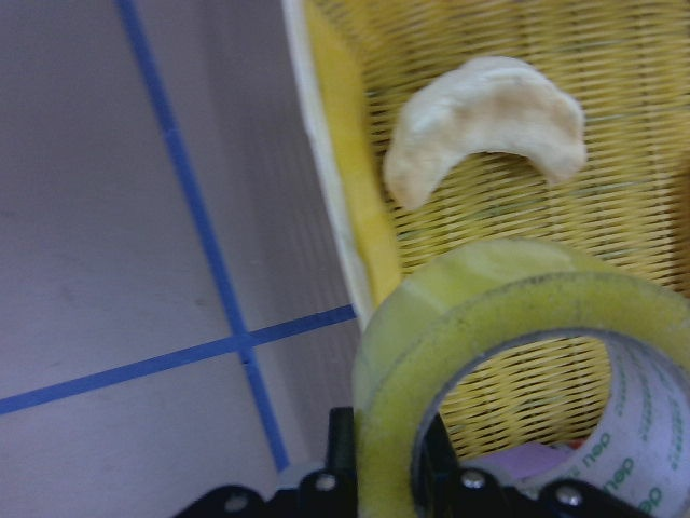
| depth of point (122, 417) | 32 centimetres |
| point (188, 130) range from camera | 29 centimetres |
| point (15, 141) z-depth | 29 centimetres |
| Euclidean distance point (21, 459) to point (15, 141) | 20 centimetres |
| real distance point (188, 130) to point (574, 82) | 24 centimetres |
